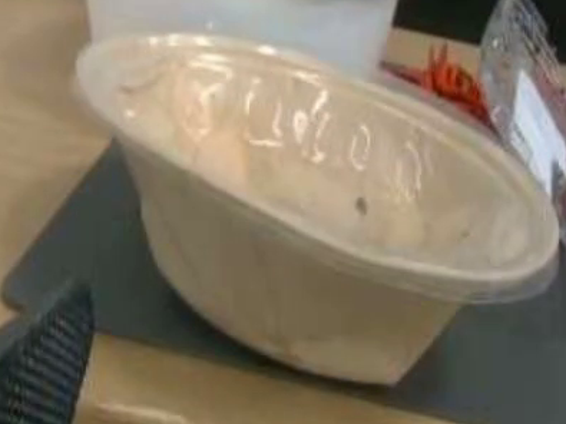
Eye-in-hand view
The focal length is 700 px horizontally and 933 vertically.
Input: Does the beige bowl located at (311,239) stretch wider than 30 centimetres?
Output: no
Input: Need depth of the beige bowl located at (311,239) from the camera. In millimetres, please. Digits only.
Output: 210
